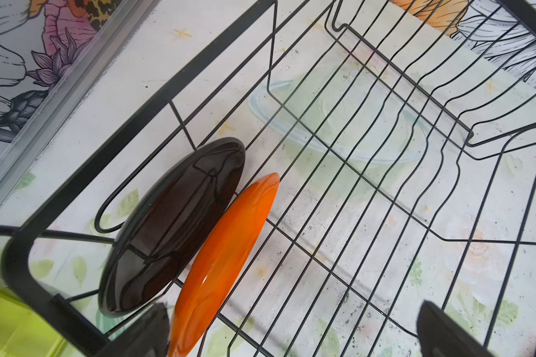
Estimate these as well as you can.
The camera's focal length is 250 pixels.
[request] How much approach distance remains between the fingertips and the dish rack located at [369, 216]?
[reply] 20.8 cm forward.
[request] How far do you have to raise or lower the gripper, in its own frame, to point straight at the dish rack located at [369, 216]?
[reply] Move 10.4 cm down.
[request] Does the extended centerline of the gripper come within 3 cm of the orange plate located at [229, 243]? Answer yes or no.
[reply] No.
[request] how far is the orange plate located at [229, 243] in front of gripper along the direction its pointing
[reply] It's 7.7 cm.
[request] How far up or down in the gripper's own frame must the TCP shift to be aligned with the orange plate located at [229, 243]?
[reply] You'd move 3.1 cm down.
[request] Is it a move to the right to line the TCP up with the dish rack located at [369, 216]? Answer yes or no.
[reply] Yes.
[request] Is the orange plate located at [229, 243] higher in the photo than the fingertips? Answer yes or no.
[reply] Yes.
